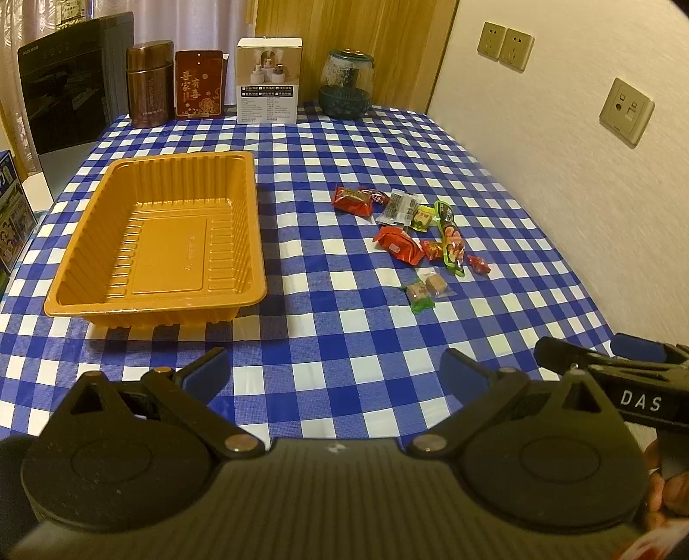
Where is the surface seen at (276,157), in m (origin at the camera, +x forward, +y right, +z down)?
(0.547, -0.107, -0.208)

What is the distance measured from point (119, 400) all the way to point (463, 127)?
2.792 feet

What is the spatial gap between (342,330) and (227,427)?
26.0 centimetres

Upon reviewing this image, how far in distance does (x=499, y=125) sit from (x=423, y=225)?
378mm

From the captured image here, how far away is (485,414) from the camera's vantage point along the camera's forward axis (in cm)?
6.7

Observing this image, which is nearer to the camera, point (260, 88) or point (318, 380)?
point (318, 380)

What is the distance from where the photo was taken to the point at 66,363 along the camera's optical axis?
0.229 meters

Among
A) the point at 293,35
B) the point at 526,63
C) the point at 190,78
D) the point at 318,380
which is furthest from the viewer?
the point at 293,35

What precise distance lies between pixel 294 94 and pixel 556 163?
543mm

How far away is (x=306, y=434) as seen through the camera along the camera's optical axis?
24.5cm

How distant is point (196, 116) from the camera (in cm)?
62.1

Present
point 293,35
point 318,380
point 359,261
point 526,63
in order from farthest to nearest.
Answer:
point 293,35 → point 526,63 → point 359,261 → point 318,380

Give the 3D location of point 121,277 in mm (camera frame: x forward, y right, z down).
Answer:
(318, -253, 5)

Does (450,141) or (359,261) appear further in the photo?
(450,141)

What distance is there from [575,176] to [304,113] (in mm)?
604

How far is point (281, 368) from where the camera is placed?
284mm

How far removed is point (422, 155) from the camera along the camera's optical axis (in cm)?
64.1

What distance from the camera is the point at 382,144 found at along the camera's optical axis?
63.8 cm

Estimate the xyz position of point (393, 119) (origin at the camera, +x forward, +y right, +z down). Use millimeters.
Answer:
(768, 152, -403)

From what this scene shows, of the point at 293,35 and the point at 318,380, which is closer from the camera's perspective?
the point at 318,380

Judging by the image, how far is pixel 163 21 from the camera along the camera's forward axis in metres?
0.996

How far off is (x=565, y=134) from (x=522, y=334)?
381 millimetres

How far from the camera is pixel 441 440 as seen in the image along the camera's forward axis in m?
0.060
